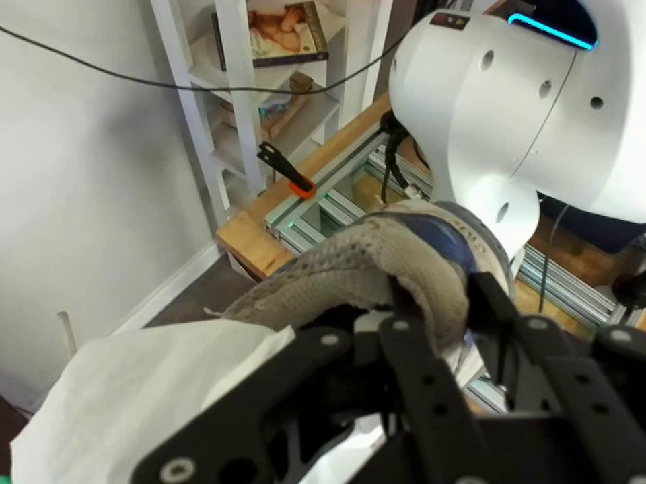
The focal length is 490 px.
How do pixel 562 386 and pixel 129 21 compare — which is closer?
pixel 562 386

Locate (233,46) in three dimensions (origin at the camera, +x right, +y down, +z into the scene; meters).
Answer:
(-0.137, -0.305, 0.779)

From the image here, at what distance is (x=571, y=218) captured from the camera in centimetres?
69.0

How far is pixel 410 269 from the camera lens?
5.79 inches

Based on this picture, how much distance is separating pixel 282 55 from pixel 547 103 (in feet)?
2.265

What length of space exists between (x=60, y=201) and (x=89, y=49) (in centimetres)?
31.1

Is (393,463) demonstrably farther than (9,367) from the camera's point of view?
No

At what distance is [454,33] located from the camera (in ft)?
1.141

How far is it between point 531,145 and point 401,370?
0.300 m

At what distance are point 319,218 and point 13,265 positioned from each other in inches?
26.01

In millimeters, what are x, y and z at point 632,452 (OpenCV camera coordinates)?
(47, 32, 72)

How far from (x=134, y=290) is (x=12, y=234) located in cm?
49.6

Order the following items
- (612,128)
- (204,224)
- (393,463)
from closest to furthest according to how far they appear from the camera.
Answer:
(393,463) < (612,128) < (204,224)

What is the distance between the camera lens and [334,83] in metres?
1.140

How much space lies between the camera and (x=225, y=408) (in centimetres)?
9.7

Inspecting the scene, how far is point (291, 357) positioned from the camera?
11.3cm

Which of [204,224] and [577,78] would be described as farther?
[204,224]

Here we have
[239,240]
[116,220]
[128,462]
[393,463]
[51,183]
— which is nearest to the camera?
[393,463]

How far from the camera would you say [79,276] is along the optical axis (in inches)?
46.81

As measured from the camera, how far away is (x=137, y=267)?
136.4cm

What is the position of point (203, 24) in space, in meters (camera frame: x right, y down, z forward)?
(-0.213, -0.392, 0.907)

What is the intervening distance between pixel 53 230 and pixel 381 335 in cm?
106.3

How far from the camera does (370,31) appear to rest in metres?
1.019
